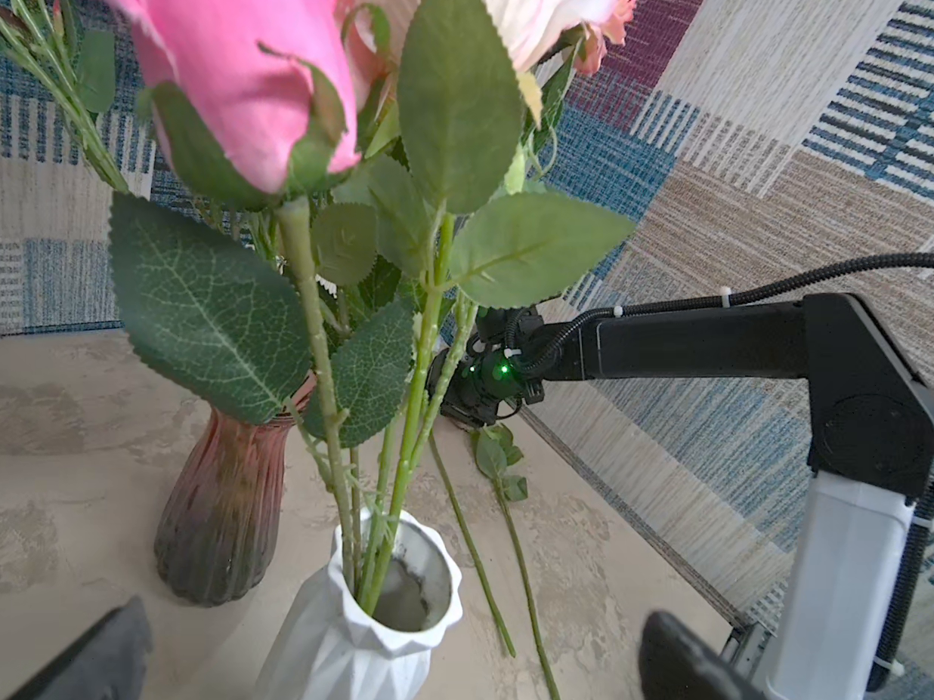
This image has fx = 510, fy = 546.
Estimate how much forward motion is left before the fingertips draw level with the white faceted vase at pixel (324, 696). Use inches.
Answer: 3.5
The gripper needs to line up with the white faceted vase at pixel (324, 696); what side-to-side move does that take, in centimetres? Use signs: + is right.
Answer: -3.2
